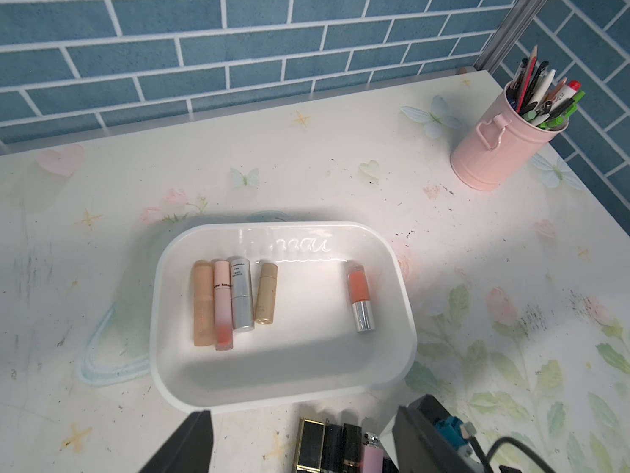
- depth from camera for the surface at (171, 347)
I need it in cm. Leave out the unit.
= 27.1
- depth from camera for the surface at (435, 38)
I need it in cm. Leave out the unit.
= 56.7
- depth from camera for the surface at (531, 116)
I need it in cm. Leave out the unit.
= 38.4
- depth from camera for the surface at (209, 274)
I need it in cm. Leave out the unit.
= 31.4
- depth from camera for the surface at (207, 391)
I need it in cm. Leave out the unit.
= 27.5
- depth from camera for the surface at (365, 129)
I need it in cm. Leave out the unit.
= 49.4
